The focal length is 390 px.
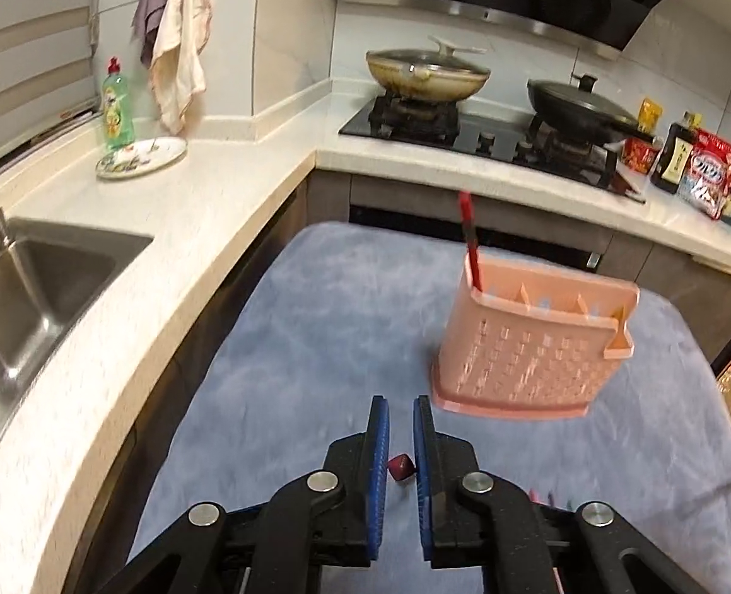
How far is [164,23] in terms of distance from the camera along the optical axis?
0.55 metres

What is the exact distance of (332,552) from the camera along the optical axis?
0.205 feet

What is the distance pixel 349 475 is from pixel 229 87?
81.9cm

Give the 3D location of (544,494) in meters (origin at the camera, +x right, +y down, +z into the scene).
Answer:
(0.166, 0.187, 0.303)

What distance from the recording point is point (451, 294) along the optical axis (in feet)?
1.69

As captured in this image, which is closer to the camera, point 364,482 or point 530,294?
point 364,482

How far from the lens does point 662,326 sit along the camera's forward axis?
19.84 inches

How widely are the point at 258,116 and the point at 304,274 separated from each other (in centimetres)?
44.1

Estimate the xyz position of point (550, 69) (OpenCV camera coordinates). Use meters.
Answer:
(0.580, -0.747, 0.998)

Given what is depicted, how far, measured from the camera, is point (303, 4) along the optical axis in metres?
0.77

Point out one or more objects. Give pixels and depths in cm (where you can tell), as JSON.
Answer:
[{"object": "sink", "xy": [15, 300]}, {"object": "pink basket", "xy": [532, 350], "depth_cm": 31.0}, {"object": "stove", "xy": [450, 127], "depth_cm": 91.3}]

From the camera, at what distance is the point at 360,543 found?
61mm

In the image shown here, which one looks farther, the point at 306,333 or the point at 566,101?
the point at 566,101

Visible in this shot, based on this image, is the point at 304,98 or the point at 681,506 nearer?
the point at 681,506

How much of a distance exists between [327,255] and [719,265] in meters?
0.96

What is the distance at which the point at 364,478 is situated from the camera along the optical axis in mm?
79

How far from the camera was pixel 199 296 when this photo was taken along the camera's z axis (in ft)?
1.37

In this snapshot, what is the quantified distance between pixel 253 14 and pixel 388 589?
0.88 meters
